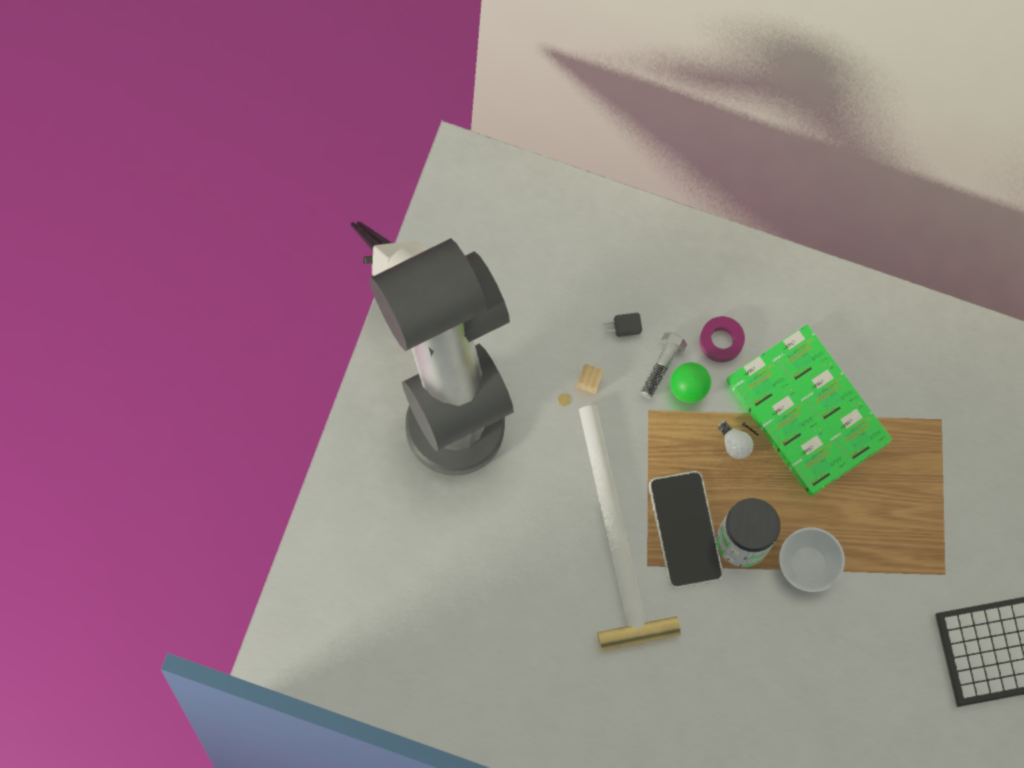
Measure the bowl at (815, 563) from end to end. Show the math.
Physical size ≈ 8.8 cm
Edge pixels: (789, 537), (834, 582)
Size in the image = √((834 - 789)² + (582 - 537)²) = 64 px
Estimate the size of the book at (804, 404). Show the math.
Physical size ≈ 20.1 cm
Edge pixels: (766, 351), (851, 468)
Size in the image = √((851 - 766)² + (468 - 351)²) = 145 px
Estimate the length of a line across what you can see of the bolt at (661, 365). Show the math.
Physical size ≈ 9.7 cm
Edge pixels: (646, 397), (677, 335)
Size in the image = √((677 - 646)² + (397 - 335)²) = 69 px
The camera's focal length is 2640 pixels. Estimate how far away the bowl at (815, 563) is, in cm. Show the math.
Distance = focal length · physical size / size in the image = 2640 · 8.8 / 64 = 363.0 cm
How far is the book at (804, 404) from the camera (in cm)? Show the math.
Distance = focal length · physical size / size in the image = 2640 · 20.1 / 145 = 366.0 cm
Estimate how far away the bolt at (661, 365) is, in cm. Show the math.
Distance = focal length · physical size / size in the image = 2640 · 9.7 / 69 = 371.1 cm
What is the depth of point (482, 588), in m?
3.587
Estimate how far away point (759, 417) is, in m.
3.640
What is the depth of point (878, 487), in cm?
364.7
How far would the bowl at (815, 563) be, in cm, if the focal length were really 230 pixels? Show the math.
Distance = focal length · physical size / size in the image = 230 · 8.8 / 64 = 31.6 cm
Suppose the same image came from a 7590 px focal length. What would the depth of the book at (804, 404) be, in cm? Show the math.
Distance = focal length · physical size / size in the image = 7590 · 20.1 / 145 = 1052.1 cm
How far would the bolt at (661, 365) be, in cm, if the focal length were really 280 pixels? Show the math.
Distance = focal length · physical size / size in the image = 280 · 9.7 / 69 = 39.4 cm
